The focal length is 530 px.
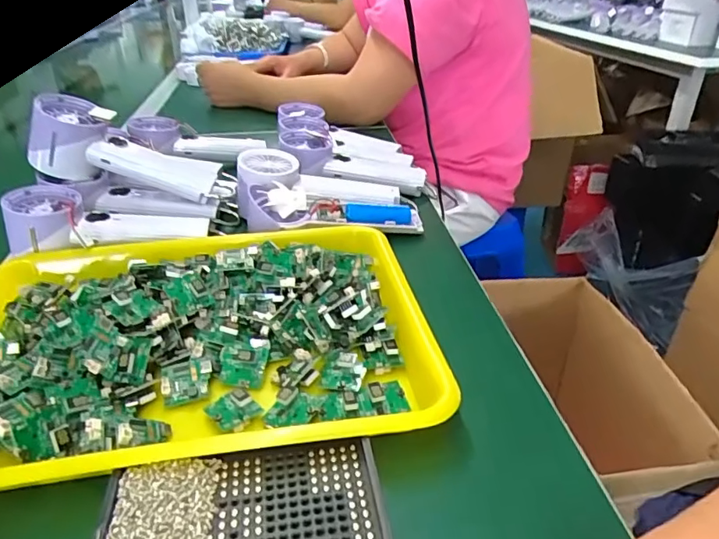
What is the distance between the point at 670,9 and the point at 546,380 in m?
1.075

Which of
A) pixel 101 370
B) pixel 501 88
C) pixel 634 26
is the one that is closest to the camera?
pixel 101 370

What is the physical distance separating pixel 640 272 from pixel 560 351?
0.472 m

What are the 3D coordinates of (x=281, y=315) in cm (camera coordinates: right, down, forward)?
(-5.7, 3.3, 38.0)

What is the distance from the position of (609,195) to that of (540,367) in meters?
0.684

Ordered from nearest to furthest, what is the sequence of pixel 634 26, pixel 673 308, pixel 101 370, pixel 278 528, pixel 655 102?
1. pixel 278 528
2. pixel 101 370
3. pixel 673 308
4. pixel 634 26
5. pixel 655 102

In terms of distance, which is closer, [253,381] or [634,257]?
[253,381]

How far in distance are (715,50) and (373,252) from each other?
1.387 metres

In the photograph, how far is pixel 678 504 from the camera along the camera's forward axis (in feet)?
1.290

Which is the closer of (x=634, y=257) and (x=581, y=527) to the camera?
(x=581, y=527)

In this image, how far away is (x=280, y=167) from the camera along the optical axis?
538mm

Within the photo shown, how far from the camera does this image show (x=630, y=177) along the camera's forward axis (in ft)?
4.615

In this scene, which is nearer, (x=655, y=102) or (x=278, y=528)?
(x=278, y=528)

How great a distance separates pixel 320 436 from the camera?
28.9 cm

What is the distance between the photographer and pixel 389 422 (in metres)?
0.297

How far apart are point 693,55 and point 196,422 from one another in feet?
4.950

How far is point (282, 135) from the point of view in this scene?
61.3 centimetres

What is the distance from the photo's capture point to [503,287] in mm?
993

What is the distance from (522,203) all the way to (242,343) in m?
1.370

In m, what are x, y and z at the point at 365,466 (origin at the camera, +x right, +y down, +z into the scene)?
(0.003, 0.108, 0.288)

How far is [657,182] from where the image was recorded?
4.461 ft

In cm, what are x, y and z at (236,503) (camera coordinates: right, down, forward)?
(-6.3, 12.0, 26.9)

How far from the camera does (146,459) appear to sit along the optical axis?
275 millimetres
